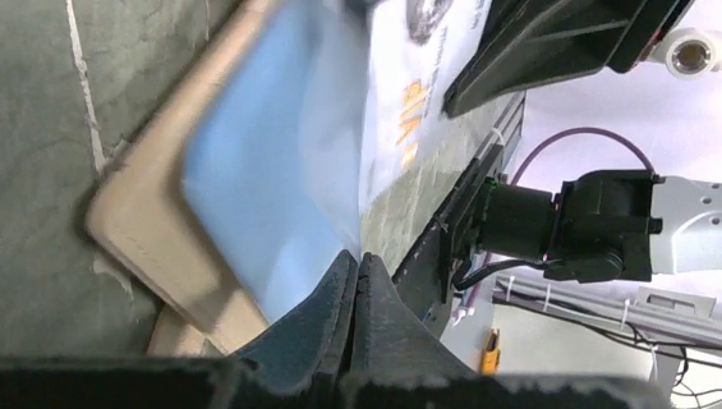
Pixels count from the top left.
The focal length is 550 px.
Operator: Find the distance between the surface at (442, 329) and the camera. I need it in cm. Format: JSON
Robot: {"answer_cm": 46.4}
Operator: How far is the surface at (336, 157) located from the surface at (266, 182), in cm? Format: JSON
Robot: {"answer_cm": 3.2}
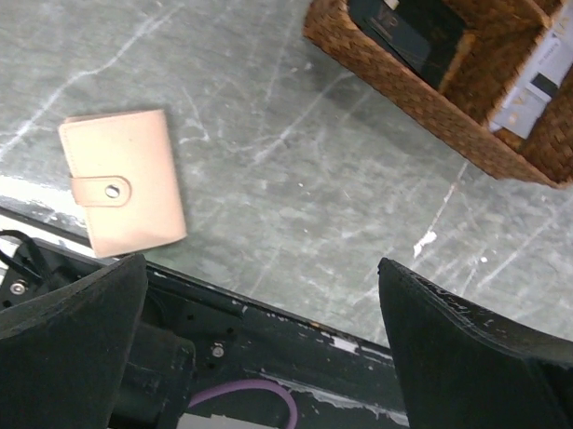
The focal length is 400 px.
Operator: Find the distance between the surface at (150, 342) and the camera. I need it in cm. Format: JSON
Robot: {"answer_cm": 23.9}
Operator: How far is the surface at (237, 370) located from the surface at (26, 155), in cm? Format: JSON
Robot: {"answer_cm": 26.7}
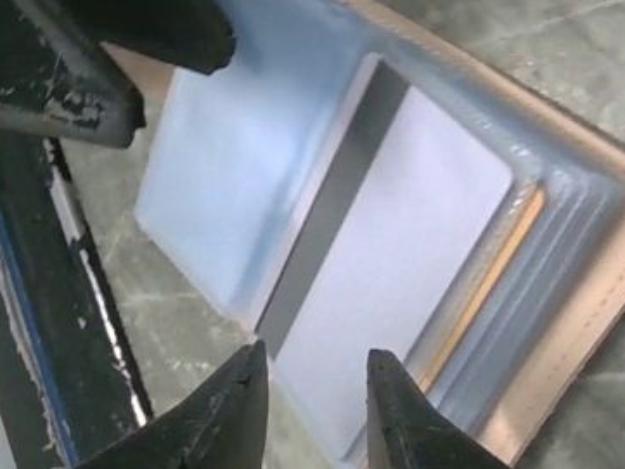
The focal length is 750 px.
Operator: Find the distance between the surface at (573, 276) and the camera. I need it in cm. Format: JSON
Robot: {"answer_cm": 15.3}
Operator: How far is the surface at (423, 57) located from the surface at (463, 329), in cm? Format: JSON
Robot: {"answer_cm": 6.3}
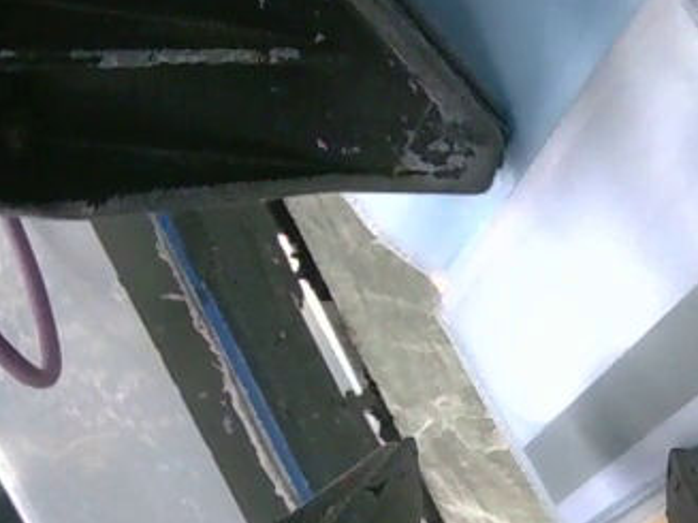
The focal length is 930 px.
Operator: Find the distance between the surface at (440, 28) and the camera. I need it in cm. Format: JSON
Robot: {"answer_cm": 17.0}
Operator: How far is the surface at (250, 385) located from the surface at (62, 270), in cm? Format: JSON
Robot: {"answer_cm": 14.2}
